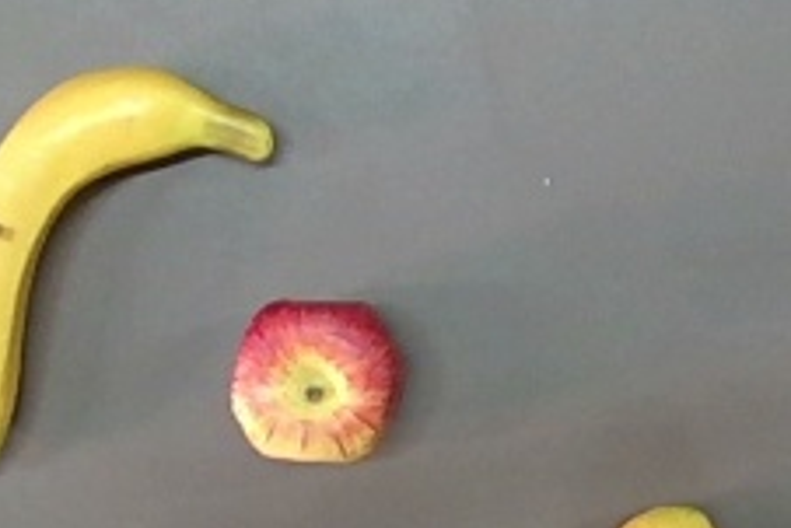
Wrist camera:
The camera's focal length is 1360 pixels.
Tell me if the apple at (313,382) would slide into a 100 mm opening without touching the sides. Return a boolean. true
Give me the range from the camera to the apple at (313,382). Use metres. The depth is 0.513 m.
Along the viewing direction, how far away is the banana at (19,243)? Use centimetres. Roughly 52.2 cm from the viewpoint.
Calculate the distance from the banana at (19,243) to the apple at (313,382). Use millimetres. Straight line: 127 mm.
